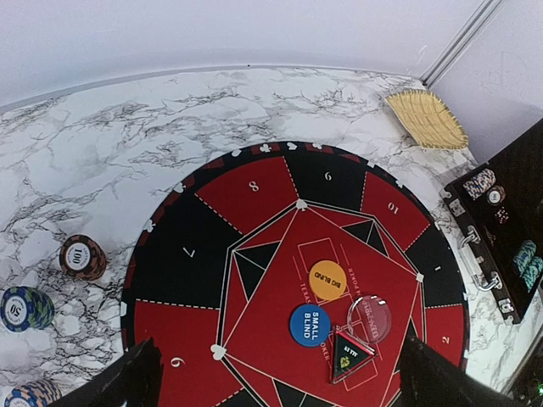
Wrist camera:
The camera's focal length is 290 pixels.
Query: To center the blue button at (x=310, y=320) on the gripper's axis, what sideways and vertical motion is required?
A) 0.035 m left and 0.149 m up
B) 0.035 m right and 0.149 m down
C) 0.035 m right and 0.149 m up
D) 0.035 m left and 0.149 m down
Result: B)
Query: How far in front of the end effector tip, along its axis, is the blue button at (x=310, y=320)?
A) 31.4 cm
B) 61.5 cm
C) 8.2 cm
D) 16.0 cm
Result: D)
